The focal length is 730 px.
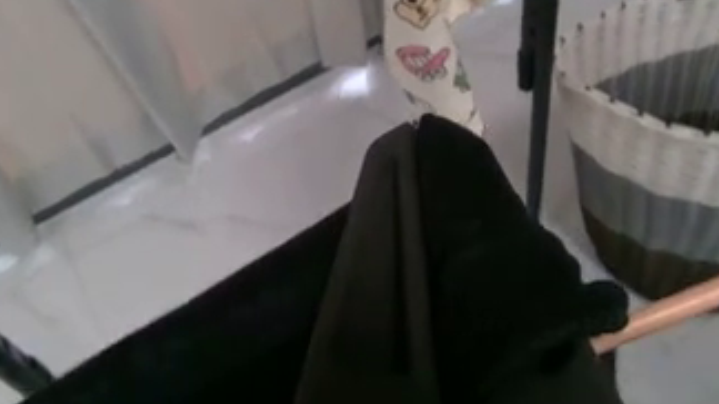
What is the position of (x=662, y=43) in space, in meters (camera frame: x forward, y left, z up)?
(1.115, -0.481, 0.251)

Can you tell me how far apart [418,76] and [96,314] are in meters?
1.010

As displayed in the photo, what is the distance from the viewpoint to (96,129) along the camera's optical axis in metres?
1.479

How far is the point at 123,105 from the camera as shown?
1472mm

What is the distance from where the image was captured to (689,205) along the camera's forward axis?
97.2 centimetres

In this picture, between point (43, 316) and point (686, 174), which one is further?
point (43, 316)

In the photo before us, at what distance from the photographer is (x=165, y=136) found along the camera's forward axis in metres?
1.556

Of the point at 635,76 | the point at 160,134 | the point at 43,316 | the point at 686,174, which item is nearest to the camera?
the point at 686,174

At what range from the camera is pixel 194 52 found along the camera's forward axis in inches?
58.35

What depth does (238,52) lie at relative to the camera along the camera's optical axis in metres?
1.533

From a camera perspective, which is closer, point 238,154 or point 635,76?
point 635,76

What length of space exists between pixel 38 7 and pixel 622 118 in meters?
1.001

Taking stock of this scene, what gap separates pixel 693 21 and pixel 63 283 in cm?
124.3

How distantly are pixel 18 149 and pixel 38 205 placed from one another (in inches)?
5.37

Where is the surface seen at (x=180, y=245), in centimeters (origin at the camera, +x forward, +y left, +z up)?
(145.1, 35.7, -8.7)

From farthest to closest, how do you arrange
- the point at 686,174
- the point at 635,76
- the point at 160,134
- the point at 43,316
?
1. the point at 160,134
2. the point at 43,316
3. the point at 635,76
4. the point at 686,174

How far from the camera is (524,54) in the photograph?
915 millimetres

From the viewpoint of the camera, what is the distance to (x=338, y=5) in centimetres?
152.9

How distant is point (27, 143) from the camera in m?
1.421

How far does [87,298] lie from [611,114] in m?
1.029

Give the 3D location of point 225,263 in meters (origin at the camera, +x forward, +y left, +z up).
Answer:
(1.418, 0.261, -0.120)

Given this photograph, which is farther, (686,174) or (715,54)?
(715,54)

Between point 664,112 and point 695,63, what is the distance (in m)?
0.104
